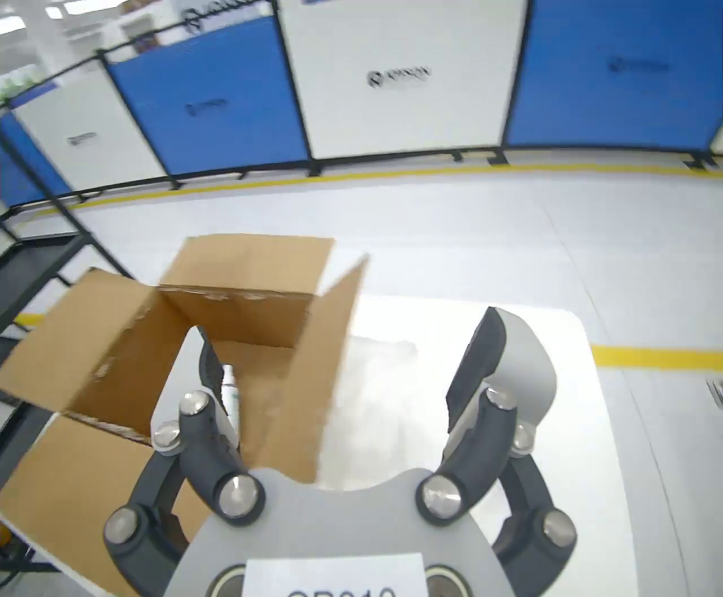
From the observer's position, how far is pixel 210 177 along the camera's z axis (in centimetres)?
246.3

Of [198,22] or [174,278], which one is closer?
[174,278]

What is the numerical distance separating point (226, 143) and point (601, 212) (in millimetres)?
2739

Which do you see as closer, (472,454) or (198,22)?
(472,454)

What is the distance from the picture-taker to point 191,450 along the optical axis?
71mm

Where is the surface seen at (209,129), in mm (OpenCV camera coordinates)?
(-1187, -1369, 2127)

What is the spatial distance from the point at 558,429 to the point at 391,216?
1.510 meters

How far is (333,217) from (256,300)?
1.453 m

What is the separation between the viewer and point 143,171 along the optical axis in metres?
2.408

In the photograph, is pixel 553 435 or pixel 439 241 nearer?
pixel 553 435

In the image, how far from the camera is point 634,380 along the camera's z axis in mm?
876

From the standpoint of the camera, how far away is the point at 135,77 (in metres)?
1.837

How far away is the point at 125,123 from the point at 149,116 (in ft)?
0.796

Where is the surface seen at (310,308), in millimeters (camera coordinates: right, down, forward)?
(-61, 17, 374)

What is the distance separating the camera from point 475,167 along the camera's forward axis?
197.4 cm

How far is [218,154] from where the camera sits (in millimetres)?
2279

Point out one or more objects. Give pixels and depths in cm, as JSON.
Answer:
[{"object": "bottle", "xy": [231, 390], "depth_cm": 45.0}]

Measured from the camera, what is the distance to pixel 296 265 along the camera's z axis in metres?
0.415
